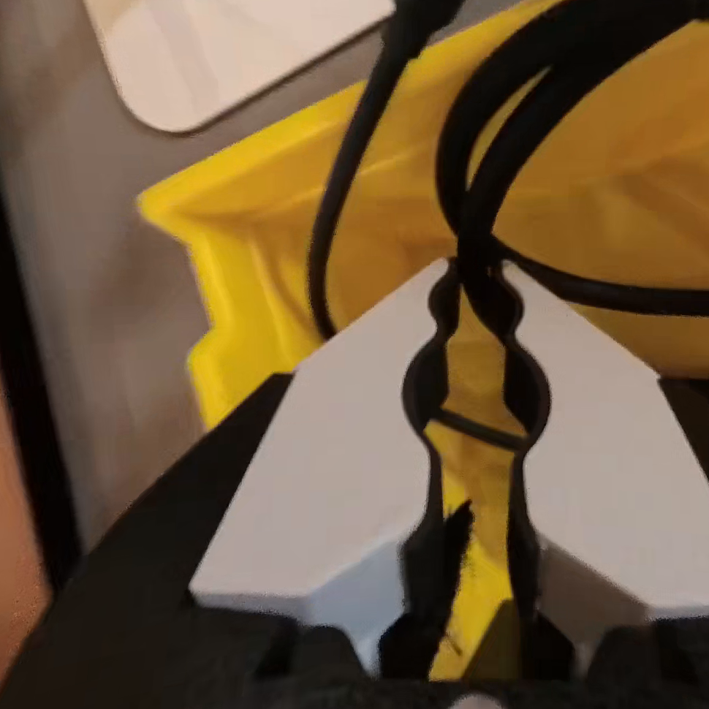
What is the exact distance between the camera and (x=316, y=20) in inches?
8.44

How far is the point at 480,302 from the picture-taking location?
13.7 cm

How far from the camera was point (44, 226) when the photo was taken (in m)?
0.297

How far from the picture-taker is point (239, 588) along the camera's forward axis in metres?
0.070

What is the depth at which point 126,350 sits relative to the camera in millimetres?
286

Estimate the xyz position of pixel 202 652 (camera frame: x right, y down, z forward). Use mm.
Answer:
(-14, 29, 65)

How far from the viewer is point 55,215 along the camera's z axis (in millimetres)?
294

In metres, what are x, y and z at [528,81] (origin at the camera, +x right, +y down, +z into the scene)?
(0.031, -0.048, 0.096)

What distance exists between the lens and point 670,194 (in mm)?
166

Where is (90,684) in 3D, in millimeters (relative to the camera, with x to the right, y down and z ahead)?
(-24, 31, 64)

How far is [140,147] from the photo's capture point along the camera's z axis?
0.871ft

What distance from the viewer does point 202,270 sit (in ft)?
0.464
